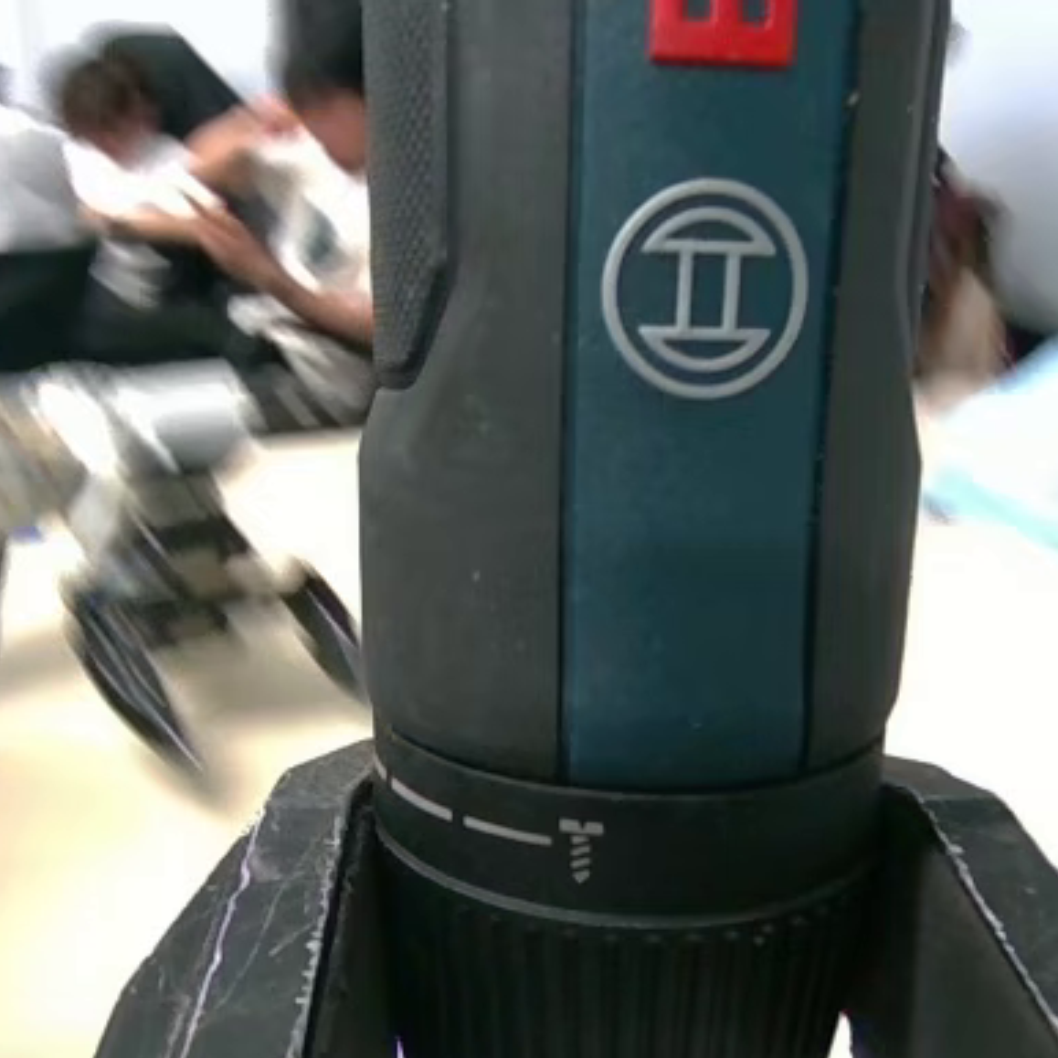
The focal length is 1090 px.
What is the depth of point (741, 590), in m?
0.065
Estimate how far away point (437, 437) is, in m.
0.067
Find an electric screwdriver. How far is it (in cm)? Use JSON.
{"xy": [640, 459], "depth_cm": 6.3}
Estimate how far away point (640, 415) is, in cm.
6.3
